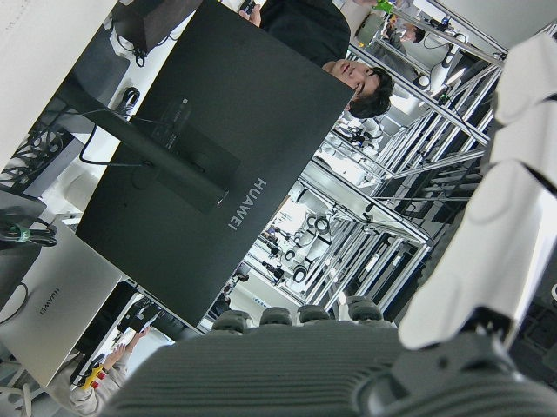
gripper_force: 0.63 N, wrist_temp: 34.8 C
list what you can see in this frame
Huawei monitors seen from behind, cables, a person with dark hair and glasses, other people partly in view, metal frames, robot arms and the gripper's own parts.

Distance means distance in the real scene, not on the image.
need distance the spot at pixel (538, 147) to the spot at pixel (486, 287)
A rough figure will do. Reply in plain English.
That's roughly 3 centimetres.

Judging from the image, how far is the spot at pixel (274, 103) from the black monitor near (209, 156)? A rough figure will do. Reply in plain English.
15 centimetres

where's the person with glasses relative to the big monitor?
They're behind the big monitor, with their head showing past its edge.

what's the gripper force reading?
Gripper force is 0.63 N.

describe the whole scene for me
The view is tilted and looks past the backs of Huawei monitors on a desk with loose cables. Someone with dark hair and glasses is behind the biggest monitor, and the background is a bright lab full of metal frames and robot arms. Parts of the gripper fill the bottom and right edges.

